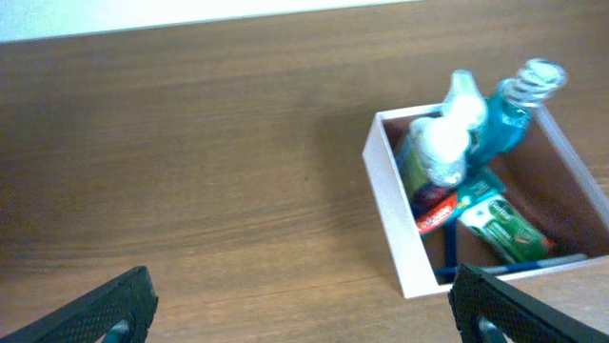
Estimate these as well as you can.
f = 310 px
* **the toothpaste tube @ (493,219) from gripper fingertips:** 339 millimetres
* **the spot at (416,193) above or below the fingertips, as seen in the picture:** above
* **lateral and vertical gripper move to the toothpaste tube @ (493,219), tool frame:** right 217 millimetres / down 133 millimetres
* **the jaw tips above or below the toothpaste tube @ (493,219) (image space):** below
